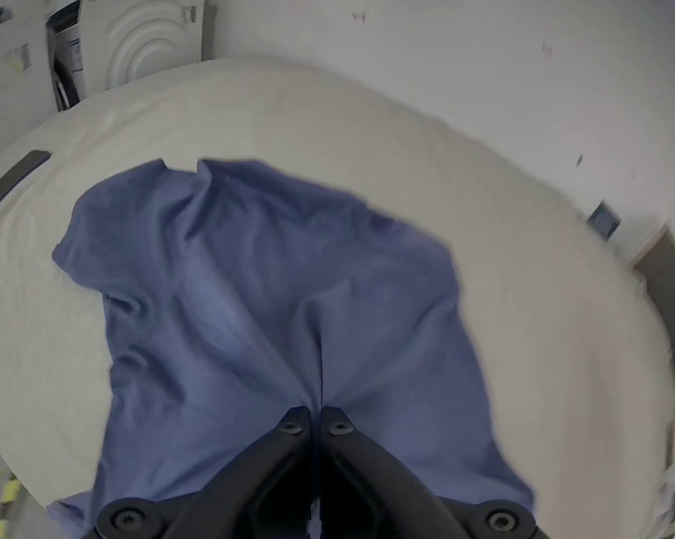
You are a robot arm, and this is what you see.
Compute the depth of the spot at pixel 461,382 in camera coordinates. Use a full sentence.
Looking through the camera, the spot at pixel 461,382 is about 20.7 cm away.
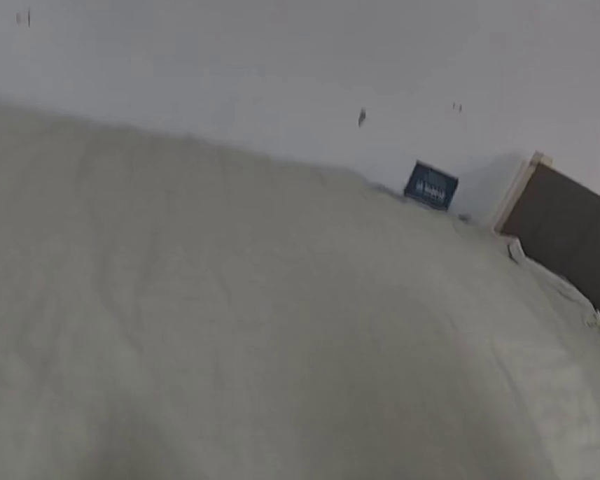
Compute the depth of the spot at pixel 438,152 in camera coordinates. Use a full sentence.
Looking through the camera, the spot at pixel 438,152 is about 123.4 cm away.
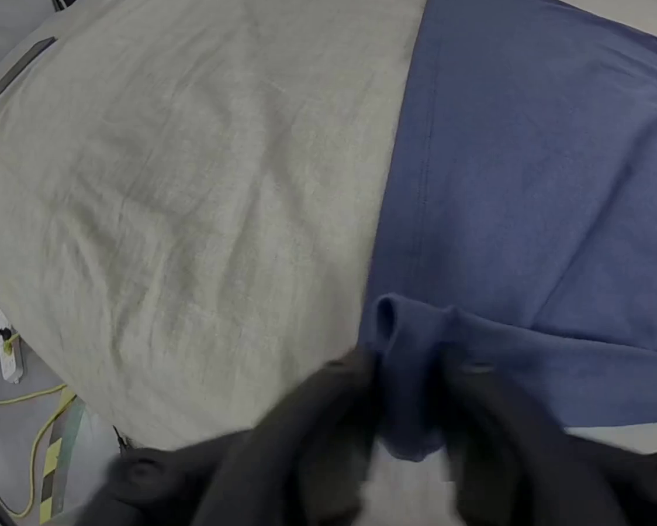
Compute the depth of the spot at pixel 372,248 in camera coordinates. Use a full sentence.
Looking through the camera, the spot at pixel 372,248 is about 14.8 cm away.
